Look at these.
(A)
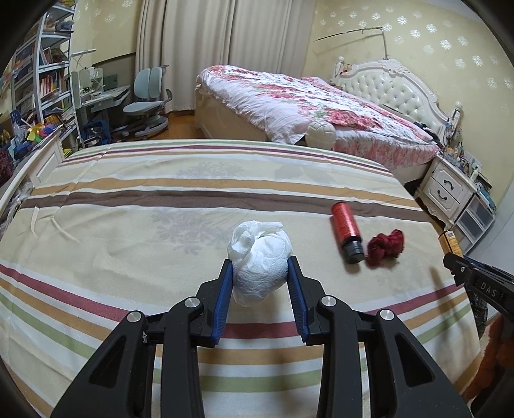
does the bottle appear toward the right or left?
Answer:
right
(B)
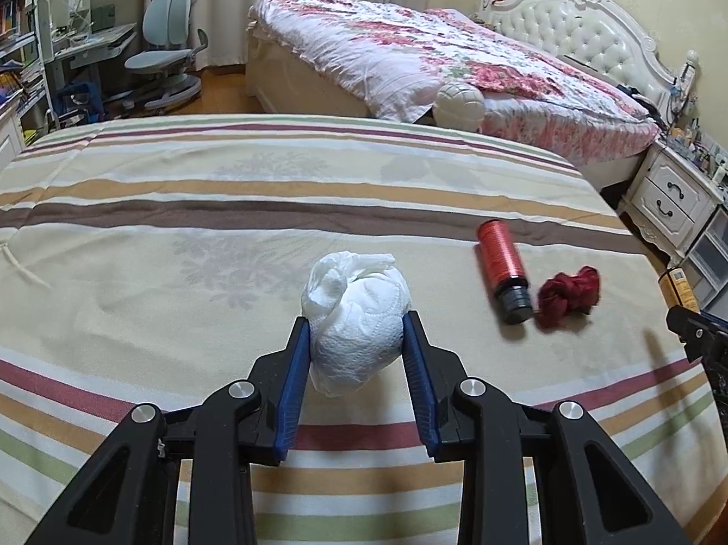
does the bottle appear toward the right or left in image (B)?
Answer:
right
